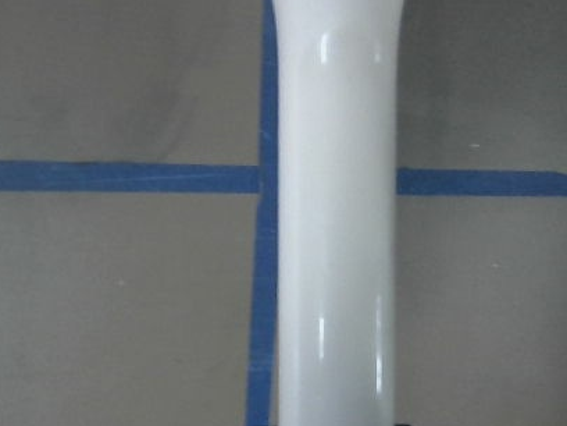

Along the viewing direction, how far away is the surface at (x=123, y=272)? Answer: about 8.9 in
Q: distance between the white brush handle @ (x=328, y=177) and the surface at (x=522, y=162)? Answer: about 5.8 in
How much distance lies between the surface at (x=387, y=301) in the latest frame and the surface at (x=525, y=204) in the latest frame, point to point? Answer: about 5.7 in
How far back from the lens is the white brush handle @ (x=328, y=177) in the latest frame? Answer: about 5.0 in
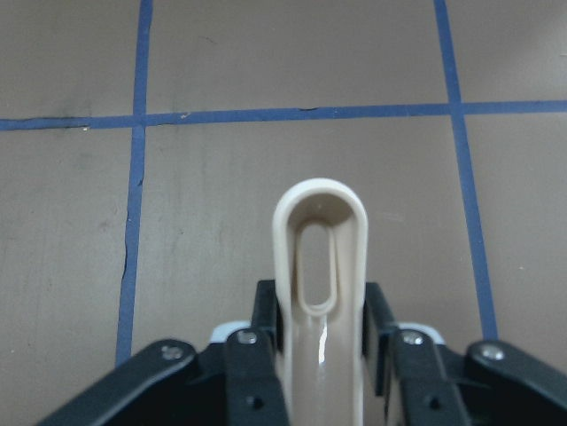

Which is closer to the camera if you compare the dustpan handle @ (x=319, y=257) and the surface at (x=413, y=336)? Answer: the surface at (x=413, y=336)
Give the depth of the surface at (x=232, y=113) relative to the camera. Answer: about 12.1 in
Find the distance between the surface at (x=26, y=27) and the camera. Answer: about 13.2 in
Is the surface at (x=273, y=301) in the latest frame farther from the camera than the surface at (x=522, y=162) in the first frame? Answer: no
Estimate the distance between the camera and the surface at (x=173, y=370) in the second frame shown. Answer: about 3.7 in
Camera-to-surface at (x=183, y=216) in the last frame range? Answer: about 11.3 in
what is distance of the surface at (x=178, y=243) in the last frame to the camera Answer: about 11.1 in
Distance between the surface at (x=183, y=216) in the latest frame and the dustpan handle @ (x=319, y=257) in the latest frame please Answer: about 3.9 in
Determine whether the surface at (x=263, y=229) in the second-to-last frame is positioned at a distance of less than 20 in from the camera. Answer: yes
